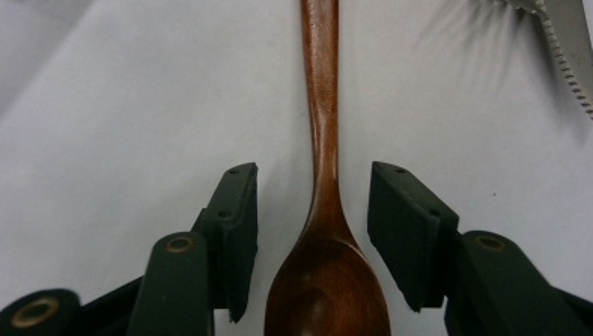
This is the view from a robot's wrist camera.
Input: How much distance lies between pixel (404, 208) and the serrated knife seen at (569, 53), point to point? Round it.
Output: 11 centimetres
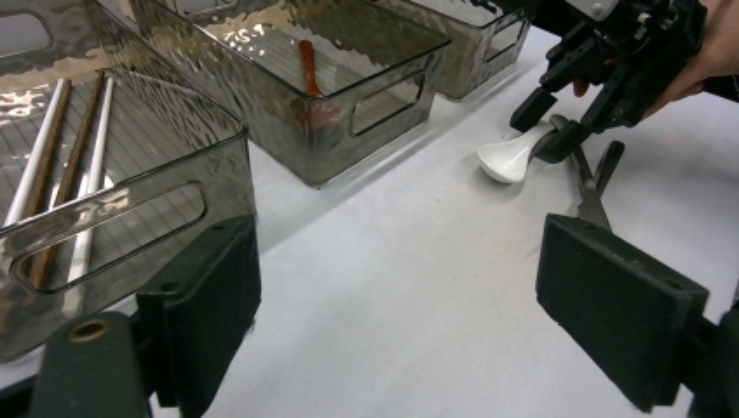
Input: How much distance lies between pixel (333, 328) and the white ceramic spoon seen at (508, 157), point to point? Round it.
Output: 20 centimetres
